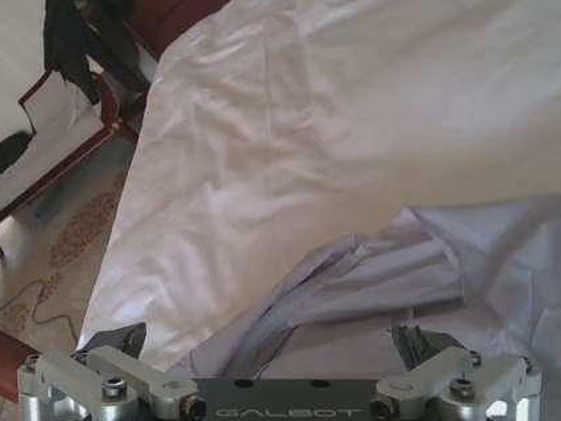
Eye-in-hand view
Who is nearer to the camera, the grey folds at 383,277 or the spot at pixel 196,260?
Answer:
The grey folds at 383,277 sits closer.
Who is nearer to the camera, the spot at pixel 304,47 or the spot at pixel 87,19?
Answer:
The spot at pixel 304,47 sits closer.
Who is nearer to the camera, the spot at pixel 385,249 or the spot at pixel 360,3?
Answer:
The spot at pixel 385,249 sits closer.
